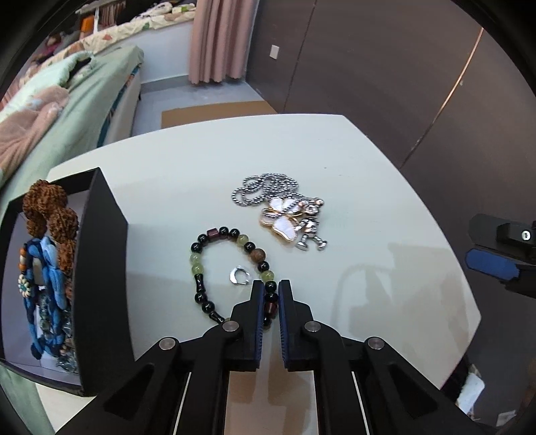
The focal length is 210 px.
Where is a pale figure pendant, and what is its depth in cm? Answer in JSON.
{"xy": [289, 216], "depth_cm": 16.0}
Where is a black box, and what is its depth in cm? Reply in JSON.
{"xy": [107, 278], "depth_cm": 8.5}
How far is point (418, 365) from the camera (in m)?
0.110
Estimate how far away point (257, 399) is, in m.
0.093
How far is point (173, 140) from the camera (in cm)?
18.9
